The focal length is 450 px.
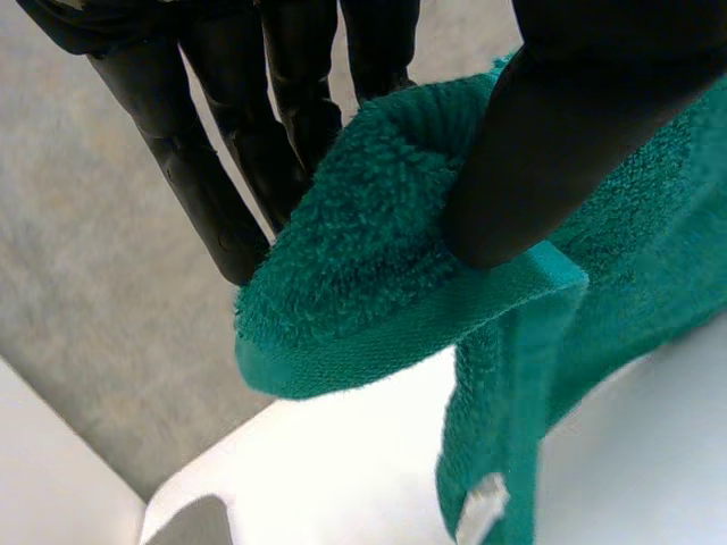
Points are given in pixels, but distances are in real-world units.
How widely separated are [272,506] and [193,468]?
23.4 centimetres

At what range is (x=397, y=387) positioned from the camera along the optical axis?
0.56 metres

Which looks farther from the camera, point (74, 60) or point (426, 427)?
point (74, 60)

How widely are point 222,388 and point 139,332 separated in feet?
0.48

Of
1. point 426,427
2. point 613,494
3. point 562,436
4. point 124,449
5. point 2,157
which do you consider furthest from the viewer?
point 124,449

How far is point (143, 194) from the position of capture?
597 mm

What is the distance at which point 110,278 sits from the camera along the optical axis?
602 millimetres

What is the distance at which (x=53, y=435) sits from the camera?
0.56 meters

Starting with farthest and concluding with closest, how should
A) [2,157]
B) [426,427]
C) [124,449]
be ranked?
[124,449]
[2,157]
[426,427]

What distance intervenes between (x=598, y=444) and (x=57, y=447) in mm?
609

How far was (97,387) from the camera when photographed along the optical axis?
0.62m

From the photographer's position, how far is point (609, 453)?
32.9 cm

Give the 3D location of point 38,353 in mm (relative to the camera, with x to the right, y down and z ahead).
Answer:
(-436, 103, 589)

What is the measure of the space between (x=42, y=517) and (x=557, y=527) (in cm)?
50.3

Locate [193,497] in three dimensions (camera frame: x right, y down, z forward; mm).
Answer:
(-226, 294, 586)

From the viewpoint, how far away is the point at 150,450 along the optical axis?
660 millimetres

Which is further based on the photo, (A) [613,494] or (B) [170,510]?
(B) [170,510]

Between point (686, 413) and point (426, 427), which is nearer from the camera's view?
point (686, 413)

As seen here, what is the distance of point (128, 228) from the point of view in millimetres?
599

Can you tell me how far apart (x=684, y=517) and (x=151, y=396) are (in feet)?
2.07

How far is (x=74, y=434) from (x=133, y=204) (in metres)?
0.32

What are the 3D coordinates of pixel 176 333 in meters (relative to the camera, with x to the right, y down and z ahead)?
(-0.272, 0.082, 0.643)

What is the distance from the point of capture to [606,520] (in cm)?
29.4
